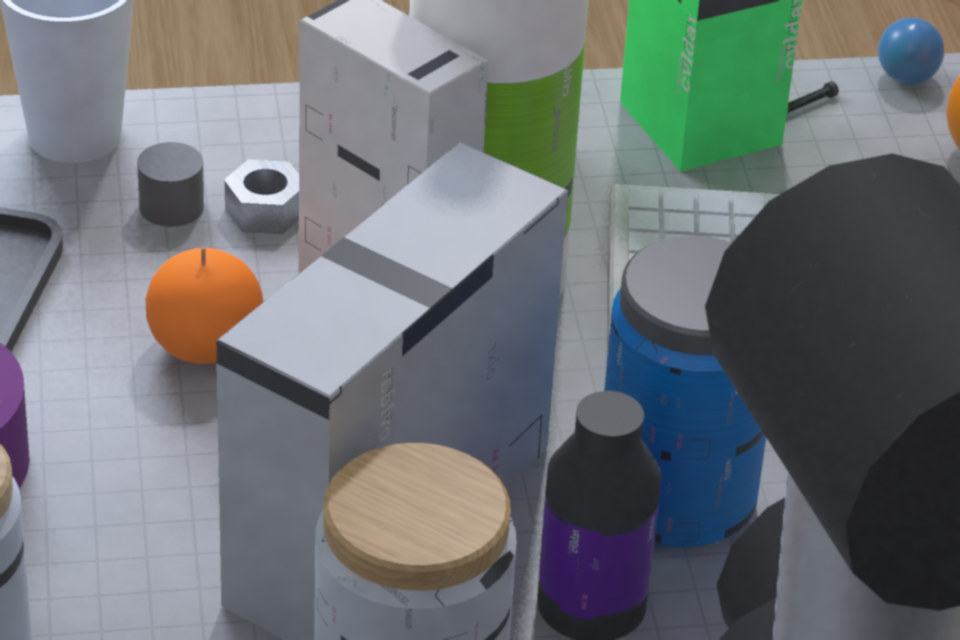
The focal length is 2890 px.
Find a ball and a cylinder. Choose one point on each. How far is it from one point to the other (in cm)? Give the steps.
Ball: pixel (911, 51), depth ≈ 166.7 cm
Cylinder: pixel (170, 184), depth ≈ 154.0 cm
Difference in the image plane ≈ 42.2 cm
Depth difference = 166.7 - 154.0 = 12.7 cm
Distance = √(difference in the image plane² + depth difference²) = √(42.2² + 12.7²) = 44.1 cm
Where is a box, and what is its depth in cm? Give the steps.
Pixel: (386, 365)
Edges: (220, 529), (562, 250)
Apparent size = √((562 - 220)² + (529 - 250)²) = 441 px
Physical size ≈ 20.6 cm
Depth = focal length × physical size / apparent size = 2890 × 20.6 / 441 = 135.0 cm
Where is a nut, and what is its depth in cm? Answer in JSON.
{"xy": [263, 196], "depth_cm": 154.9}
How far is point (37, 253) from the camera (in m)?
1.531
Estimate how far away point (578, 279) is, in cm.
153.9
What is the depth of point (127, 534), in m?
1.375
